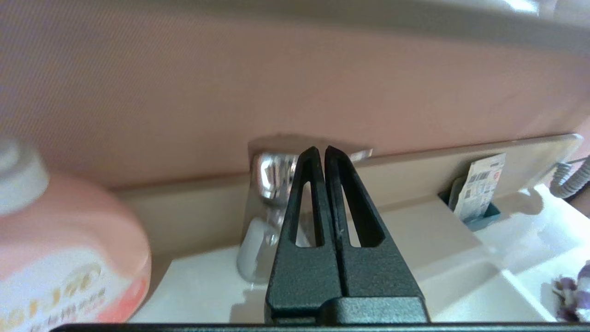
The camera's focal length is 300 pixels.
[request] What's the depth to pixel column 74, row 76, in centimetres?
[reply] 17.8 centimetres.
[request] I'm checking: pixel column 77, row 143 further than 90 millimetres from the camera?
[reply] Yes.
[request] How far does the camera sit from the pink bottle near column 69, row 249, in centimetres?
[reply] 17.7 centimetres.
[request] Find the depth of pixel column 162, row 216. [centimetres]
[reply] 26.3 centimetres.
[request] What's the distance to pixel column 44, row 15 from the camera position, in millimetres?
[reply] 155 millimetres.
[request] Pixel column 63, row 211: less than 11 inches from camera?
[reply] Yes.
